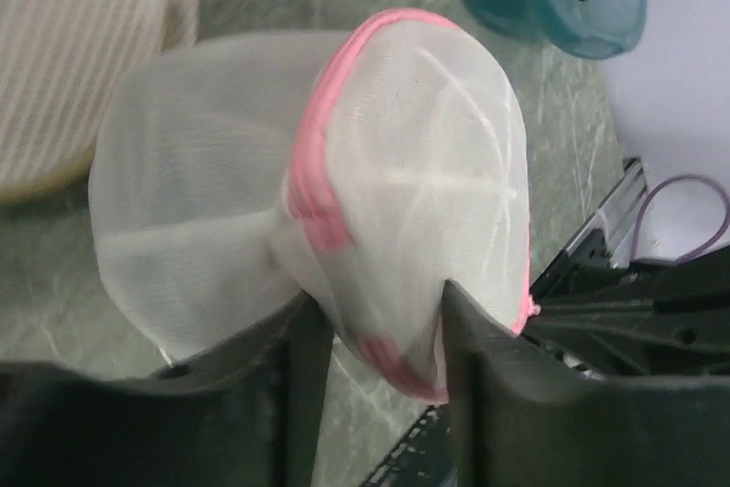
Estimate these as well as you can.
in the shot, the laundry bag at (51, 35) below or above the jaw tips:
above
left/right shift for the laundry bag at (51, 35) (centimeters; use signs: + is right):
-12.6
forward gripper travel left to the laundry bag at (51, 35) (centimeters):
8.2
